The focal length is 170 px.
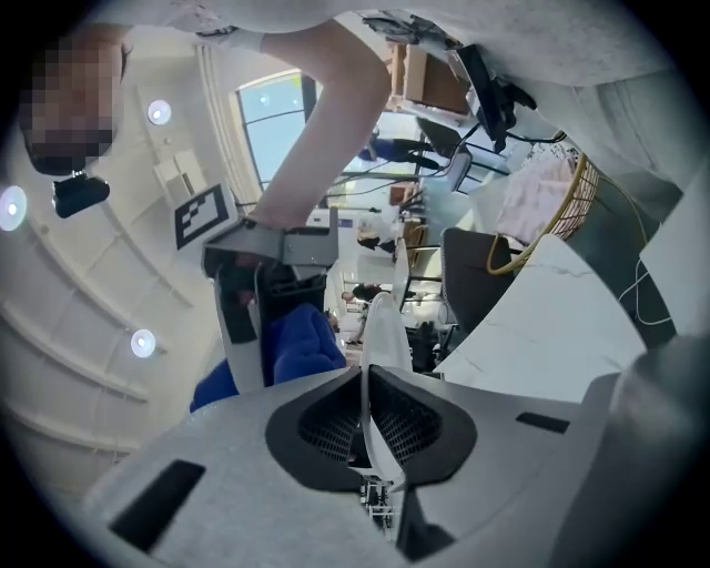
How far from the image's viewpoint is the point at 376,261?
5583mm

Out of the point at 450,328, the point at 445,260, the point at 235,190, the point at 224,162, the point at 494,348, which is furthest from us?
the point at 235,190

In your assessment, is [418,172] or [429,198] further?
[418,172]

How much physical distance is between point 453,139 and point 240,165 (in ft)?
16.04

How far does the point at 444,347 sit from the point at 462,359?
1546mm

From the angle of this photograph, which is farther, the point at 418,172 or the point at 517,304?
the point at 418,172

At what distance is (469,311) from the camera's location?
52.1 cm

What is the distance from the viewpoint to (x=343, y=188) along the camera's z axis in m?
4.10

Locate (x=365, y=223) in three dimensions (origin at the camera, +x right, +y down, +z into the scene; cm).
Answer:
(11.5, -162.5, 440.5)

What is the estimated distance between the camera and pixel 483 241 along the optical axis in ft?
1.90

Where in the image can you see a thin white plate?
(386, 327)

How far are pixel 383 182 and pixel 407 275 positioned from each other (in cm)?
339.8

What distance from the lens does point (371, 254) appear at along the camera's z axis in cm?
541.6

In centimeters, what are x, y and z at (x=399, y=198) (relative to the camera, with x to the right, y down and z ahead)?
(93.6, -207.6, 377.5)

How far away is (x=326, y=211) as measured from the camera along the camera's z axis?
4522mm

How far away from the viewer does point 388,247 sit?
5.06 m

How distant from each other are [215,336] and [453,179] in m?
5.56

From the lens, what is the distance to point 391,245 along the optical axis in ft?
16.34
